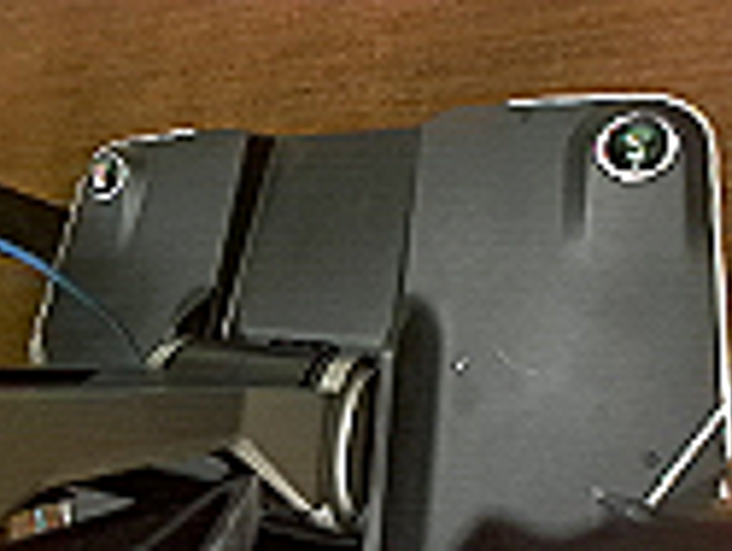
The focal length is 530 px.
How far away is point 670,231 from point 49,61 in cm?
108.7

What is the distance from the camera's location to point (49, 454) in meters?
0.170

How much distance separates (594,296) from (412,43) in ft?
1.707

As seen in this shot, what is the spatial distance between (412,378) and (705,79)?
540 millimetres

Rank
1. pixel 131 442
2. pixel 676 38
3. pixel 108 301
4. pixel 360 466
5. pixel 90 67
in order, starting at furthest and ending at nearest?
pixel 90 67 → pixel 676 38 → pixel 108 301 → pixel 360 466 → pixel 131 442

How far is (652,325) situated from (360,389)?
8.61 inches

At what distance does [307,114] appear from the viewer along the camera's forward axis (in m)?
0.824

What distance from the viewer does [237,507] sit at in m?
0.115

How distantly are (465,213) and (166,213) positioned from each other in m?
0.321

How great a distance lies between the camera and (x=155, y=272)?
1.788 feet

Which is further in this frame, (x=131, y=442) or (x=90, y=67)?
(x=90, y=67)

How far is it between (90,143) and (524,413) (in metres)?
0.897

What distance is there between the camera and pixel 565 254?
422 mm

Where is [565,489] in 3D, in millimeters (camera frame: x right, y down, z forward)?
(140, 151, 379)

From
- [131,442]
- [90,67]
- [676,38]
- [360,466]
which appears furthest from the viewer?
[90,67]

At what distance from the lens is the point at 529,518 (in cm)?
37.2

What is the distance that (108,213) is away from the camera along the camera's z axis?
59.3 centimetres

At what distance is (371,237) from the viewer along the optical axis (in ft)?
1.682

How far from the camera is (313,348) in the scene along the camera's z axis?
0.394m

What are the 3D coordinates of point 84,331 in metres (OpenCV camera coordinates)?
(-0.305, 0.061, 0.561)

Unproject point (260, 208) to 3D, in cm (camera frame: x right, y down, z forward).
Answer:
(-11.4, -7.3, 57.0)

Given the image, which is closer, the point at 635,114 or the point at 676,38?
the point at 635,114
